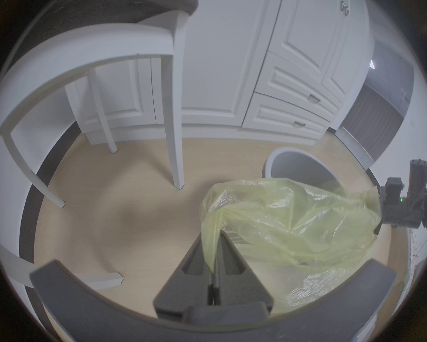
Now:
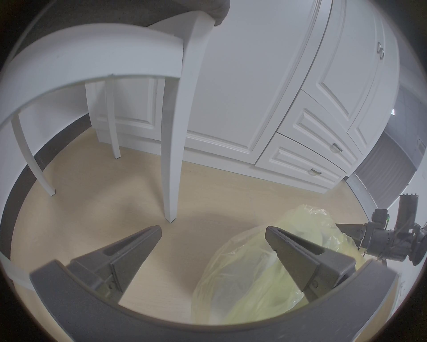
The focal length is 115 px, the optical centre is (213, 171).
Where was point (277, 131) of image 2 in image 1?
[255, 91]
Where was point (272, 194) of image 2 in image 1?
[264, 150]
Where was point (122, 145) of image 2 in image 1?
[115, 139]
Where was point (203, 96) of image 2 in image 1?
[182, 73]
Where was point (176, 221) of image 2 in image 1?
[184, 187]
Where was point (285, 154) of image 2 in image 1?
[267, 111]
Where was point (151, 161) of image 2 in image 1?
[147, 145]
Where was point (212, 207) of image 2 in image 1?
[213, 168]
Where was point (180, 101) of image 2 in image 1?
[175, 71]
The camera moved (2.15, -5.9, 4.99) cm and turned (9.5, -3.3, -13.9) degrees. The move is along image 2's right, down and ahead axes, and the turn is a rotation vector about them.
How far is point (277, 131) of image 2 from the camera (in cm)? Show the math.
In image 1: (255, 91)
Lens distortion: too large to triangulate
Depth by eye ≈ 39.9 cm
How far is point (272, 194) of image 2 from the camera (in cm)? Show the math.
In image 1: (264, 150)
Lens distortion: too large to triangulate
Depth by eye ≈ 54.6 cm
